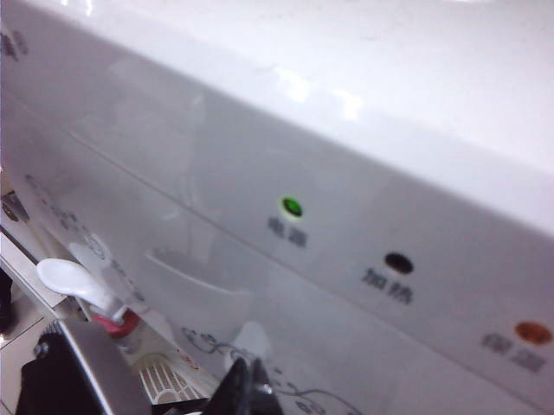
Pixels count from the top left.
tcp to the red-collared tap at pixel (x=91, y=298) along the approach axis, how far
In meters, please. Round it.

0.10 m

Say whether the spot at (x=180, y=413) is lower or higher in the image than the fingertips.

lower

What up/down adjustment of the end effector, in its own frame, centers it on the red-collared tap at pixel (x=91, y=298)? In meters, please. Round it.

0.08 m down

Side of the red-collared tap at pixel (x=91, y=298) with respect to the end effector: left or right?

left

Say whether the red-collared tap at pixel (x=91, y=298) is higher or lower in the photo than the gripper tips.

higher

